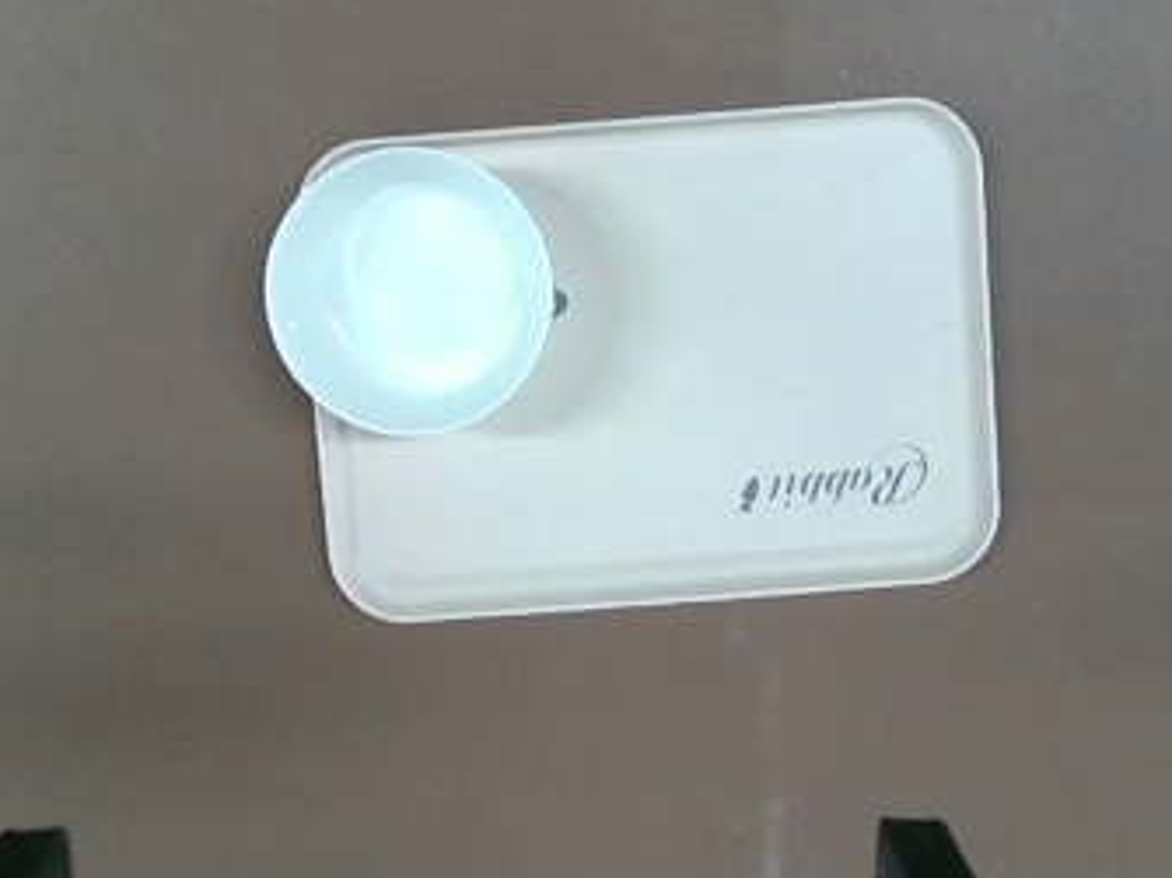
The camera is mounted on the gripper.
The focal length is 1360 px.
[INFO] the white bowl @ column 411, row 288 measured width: 117 millimetres.
